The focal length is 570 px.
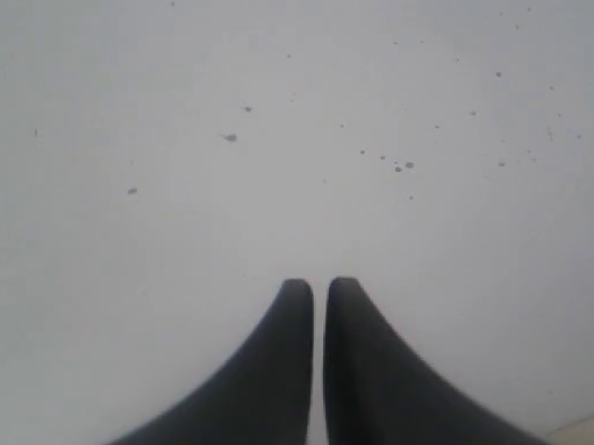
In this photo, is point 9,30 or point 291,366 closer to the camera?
point 291,366

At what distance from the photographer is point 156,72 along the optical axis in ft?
1.342

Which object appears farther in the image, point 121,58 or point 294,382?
point 121,58

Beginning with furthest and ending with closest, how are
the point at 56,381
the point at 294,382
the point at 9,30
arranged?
the point at 56,381 > the point at 9,30 > the point at 294,382

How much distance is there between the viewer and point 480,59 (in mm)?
391

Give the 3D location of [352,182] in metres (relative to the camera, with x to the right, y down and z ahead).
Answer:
(0.043, -0.030, 0.434)

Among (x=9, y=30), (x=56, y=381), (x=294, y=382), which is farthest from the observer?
(x=56, y=381)

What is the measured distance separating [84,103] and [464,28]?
0.275m

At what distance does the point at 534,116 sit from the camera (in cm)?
40.6

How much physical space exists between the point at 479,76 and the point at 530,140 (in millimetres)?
63

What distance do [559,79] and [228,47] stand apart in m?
0.234

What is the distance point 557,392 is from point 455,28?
1.099 ft

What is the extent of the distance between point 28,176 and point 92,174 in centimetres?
4.9

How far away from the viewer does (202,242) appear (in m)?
0.462

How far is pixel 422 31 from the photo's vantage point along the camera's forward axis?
1.264ft

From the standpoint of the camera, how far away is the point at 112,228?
46.2cm

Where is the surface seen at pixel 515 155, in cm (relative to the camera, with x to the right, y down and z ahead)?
(16.2, -5.0, 41.8)

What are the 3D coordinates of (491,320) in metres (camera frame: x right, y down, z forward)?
(0.162, 0.081, 0.477)

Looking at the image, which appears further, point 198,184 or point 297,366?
point 198,184

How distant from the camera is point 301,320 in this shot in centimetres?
9.9

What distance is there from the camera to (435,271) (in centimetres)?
46.0

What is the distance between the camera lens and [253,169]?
0.434 m

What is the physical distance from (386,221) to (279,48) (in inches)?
6.09
